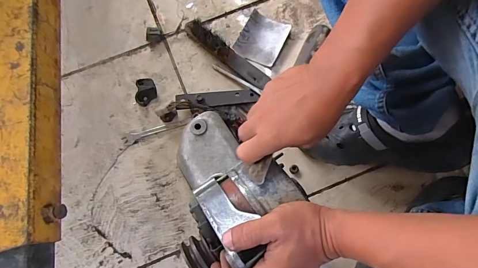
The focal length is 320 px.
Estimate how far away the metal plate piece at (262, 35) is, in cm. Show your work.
Opposite edges: (271, 19), (250, 60)
Physical size ≈ 9.4 cm
Apparent size = √((271 − 250)² + (60 − 19)²) = 46 px
Distance from the camera = focal length × physical size ÷ apparent size = 320 × 9.4 ÷ 46 = 65.4 cm
